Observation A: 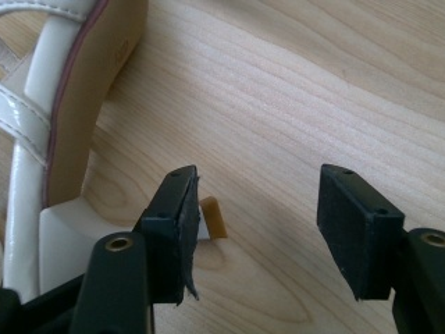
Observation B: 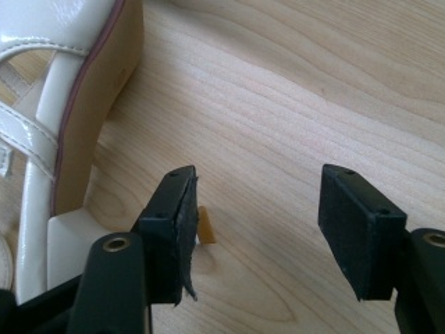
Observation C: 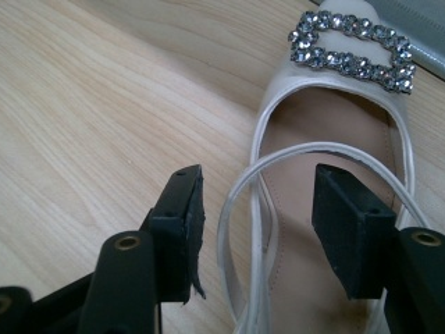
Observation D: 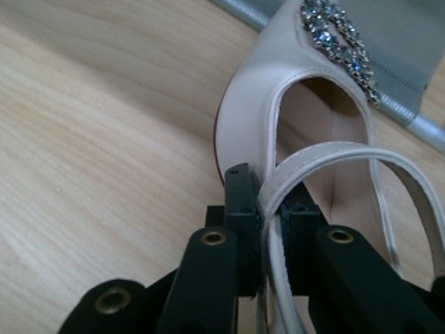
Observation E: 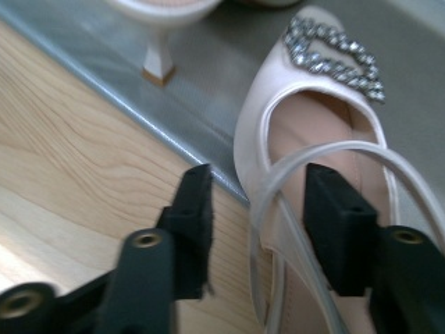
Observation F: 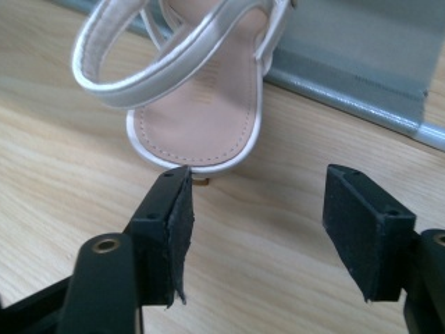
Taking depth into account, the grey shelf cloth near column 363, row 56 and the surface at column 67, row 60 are 205mm apart.
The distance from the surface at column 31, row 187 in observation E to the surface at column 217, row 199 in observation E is 98mm.
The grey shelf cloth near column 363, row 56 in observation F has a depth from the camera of 199mm.
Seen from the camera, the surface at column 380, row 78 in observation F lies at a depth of 192mm.
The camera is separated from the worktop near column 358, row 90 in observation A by 139mm.
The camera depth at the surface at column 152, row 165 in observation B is 151mm.
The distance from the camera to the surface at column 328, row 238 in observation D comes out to 69mm.
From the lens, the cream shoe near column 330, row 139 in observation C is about 166mm away.
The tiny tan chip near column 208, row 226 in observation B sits 125mm from the camera.
